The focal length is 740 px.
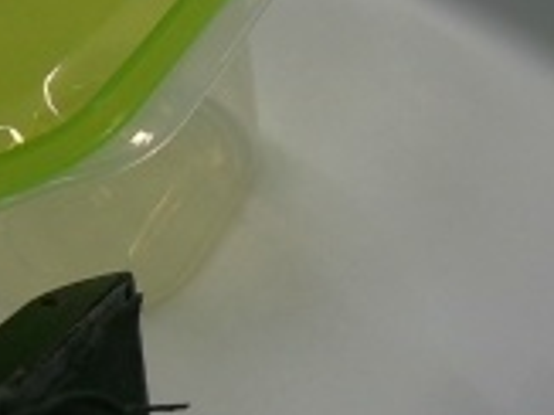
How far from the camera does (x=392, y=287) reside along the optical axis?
15.5 centimetres

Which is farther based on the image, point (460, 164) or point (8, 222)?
point (8, 222)

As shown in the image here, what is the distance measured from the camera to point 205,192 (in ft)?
0.602

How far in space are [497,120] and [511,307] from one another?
51 mm

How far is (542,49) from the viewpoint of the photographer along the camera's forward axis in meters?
0.184

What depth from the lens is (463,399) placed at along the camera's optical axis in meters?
0.136

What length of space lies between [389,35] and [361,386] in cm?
10.0

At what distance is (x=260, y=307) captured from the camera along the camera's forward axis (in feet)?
0.527

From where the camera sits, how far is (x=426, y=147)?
0.573ft

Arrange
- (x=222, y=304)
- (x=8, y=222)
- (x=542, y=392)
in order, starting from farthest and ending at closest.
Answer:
1. (x=8, y=222)
2. (x=222, y=304)
3. (x=542, y=392)

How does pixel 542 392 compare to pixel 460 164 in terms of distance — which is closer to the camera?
pixel 542 392

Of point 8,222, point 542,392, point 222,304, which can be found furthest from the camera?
point 8,222

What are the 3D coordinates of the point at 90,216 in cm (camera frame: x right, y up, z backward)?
(-4.4, -0.2, -18.8)

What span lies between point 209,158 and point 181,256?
0.029m

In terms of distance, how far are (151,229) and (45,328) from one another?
0.329 ft

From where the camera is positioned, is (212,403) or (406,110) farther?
(406,110)

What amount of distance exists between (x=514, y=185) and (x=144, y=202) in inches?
3.47

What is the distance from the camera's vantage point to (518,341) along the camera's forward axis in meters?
0.140

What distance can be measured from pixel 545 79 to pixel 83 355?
13.9 cm

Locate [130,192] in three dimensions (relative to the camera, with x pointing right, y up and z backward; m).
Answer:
(-0.034, 0.003, -0.189)

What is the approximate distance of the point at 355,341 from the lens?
150 mm

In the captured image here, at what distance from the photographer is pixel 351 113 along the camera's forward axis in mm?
187

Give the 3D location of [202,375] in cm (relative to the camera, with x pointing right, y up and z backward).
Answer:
(-1.5, -3.5, -15.5)
